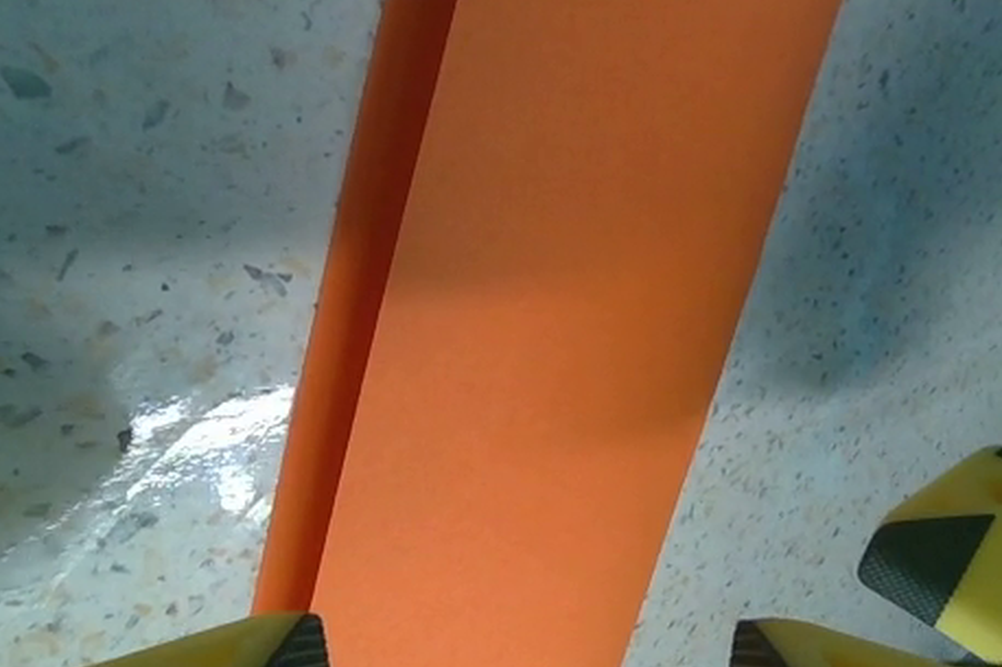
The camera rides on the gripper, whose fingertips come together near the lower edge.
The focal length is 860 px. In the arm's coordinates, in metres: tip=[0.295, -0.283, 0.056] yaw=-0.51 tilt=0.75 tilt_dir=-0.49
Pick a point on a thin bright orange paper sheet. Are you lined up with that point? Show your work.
Thin bright orange paper sheet: pixel (607, 25)
Spot straight below the gripper: (316, 478)
Gap right in the picture ≈ 0.056 m
Gap up in the picture ≈ 0.058 m
Picture right, in the arm's axes = (cos(yaw), sin(yaw)) = (cos(-0.51), sin(-0.51)) = (0.873, -0.488)
Picture up, in the arm's axes = (-sin(yaw), cos(yaw)) = (0.488, 0.873)
Move = gap right × picture right + gap up × picture up = 0.056 × (0.873, -0.488) + 0.058 × (0.488, 0.873) = (0.077, 0.023) m
New position = tip + move = (0.295, -0.283) + (0.077, 0.023) = (0.372, -0.260) m
Distance to move = √(0.077² + 0.023²) = 0.080 m
Lined up (within 0.02 m)? 0.080 ≥ 0.02, so no
